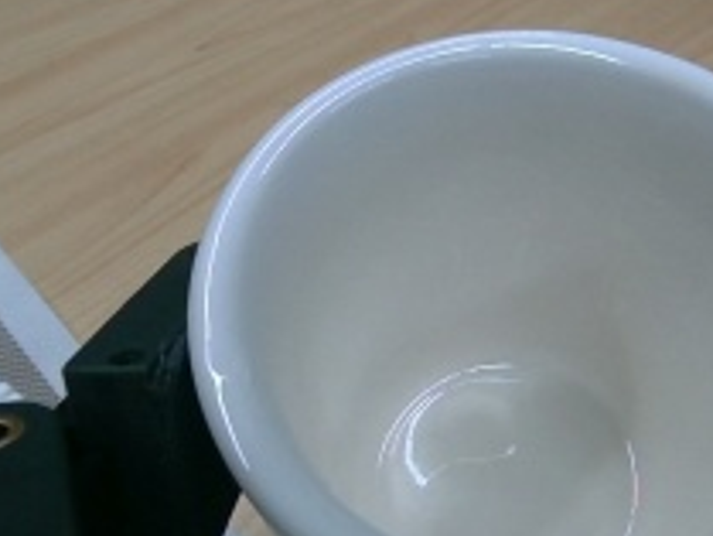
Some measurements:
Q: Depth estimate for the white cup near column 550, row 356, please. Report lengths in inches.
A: 4.8 in
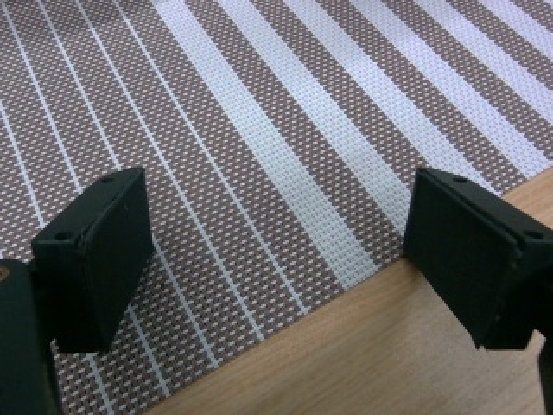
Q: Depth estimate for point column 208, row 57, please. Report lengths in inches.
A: 5.2 in
